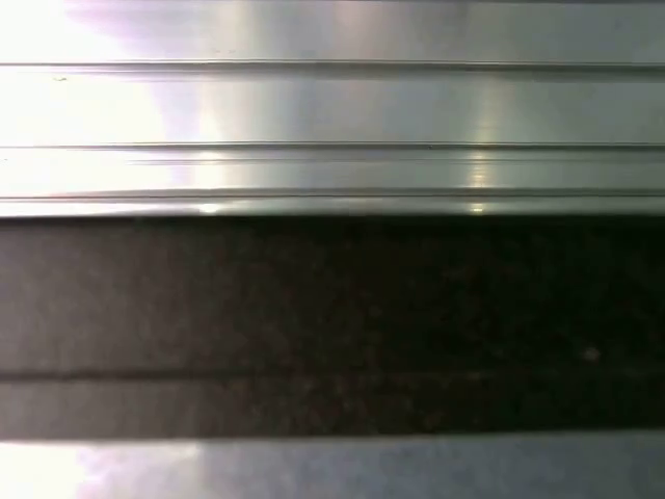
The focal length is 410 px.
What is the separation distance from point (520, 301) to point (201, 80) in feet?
0.56

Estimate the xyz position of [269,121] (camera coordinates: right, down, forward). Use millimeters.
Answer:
(-29, -66, 198)

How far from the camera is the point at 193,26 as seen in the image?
195 millimetres

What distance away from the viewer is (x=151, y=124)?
0.644 feet

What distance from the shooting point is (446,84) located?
0.652 ft

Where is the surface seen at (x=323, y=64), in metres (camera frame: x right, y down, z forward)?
(-0.003, -0.093, 0.198)

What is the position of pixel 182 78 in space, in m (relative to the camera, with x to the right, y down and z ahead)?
(-0.071, -0.086, 0.196)

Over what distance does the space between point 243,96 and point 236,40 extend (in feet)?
0.09

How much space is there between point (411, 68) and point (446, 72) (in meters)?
0.02

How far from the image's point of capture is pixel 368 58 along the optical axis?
7.79 inches

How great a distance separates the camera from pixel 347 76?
198 mm

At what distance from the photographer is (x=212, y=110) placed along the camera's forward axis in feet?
0.65

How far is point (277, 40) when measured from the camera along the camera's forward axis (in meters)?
0.20

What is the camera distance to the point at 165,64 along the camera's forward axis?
0.641ft

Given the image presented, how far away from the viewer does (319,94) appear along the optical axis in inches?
7.82

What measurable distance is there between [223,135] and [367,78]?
0.07m
